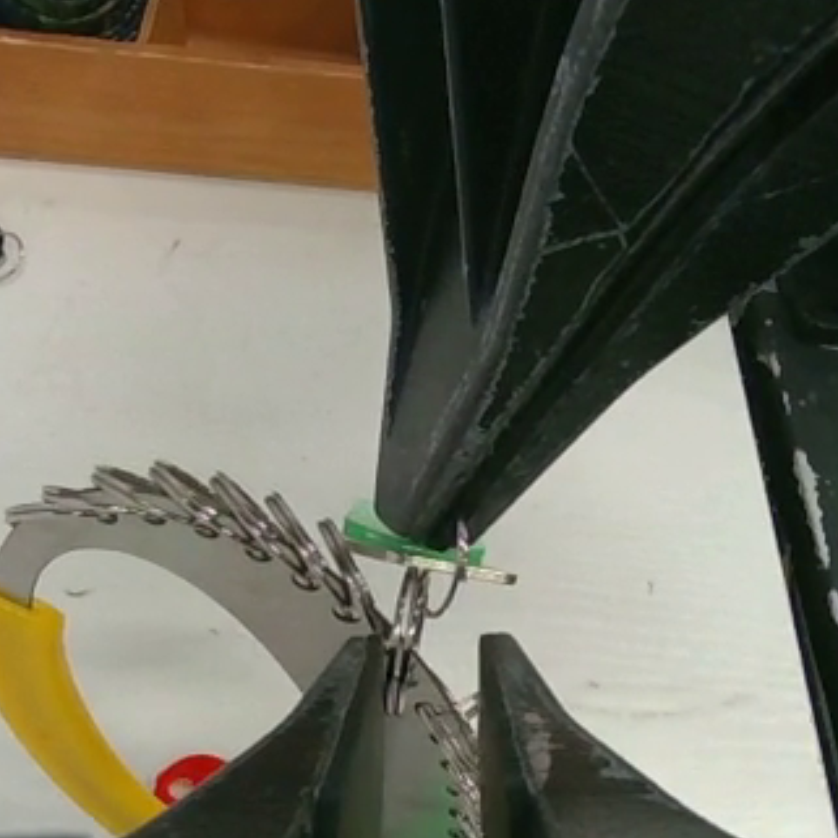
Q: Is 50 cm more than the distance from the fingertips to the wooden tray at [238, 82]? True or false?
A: true
